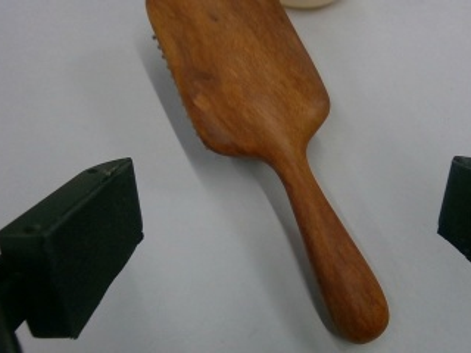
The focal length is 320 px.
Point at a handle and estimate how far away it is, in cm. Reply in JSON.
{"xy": [353, 296], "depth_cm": 15.7}
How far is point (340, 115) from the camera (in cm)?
22.8
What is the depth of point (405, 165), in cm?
21.5
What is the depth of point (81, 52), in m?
0.228
